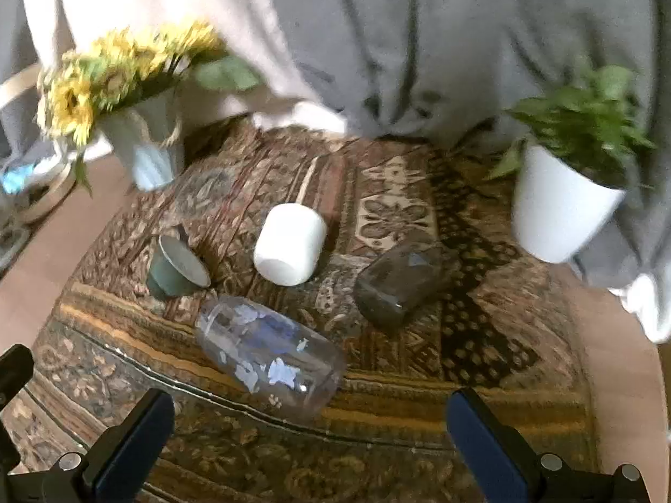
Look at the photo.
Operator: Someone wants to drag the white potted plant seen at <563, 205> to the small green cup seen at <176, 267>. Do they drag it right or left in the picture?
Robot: left
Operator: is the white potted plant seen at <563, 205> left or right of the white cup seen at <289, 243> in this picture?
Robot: right
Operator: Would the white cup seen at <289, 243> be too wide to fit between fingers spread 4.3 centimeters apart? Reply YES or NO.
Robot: YES.
